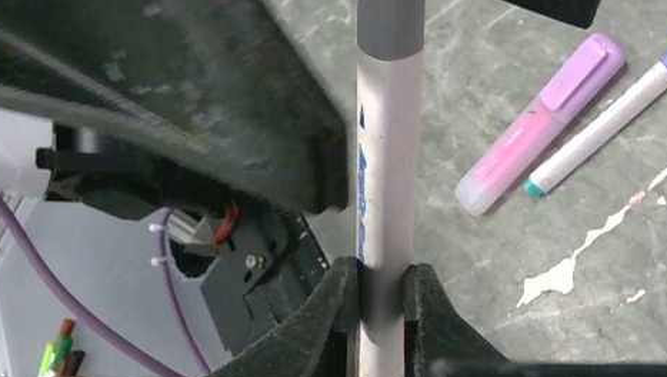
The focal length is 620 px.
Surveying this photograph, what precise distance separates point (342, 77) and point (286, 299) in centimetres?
16.6

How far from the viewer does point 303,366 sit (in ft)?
0.286

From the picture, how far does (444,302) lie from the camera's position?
0.114m

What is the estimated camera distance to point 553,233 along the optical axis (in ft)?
1.042

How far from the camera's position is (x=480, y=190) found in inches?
13.34

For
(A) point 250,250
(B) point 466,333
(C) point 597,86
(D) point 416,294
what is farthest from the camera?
(A) point 250,250

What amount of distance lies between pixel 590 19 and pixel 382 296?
0.237ft

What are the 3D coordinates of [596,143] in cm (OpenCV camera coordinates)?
(13.4, -2.3, 30.3)

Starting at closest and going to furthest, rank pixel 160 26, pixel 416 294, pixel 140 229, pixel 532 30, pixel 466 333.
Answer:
1. pixel 160 26
2. pixel 466 333
3. pixel 416 294
4. pixel 532 30
5. pixel 140 229

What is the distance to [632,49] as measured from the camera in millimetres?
300

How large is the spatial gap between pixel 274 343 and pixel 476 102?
293 mm

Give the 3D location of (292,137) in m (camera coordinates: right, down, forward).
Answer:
(-0.004, -0.005, 0.066)

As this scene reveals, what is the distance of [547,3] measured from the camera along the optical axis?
110 mm

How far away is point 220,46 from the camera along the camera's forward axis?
6.4cm

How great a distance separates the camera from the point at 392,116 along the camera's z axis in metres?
0.118

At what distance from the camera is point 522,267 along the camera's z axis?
1.077 feet

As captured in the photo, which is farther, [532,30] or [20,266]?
[20,266]

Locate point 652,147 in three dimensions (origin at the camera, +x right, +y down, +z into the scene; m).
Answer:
(0.156, -0.020, 0.286)

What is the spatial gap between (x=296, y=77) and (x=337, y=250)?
371 mm

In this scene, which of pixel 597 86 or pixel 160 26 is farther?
pixel 597 86

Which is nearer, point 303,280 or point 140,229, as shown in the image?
point 303,280

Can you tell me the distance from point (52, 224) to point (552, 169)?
24.93 inches

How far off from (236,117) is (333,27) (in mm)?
415
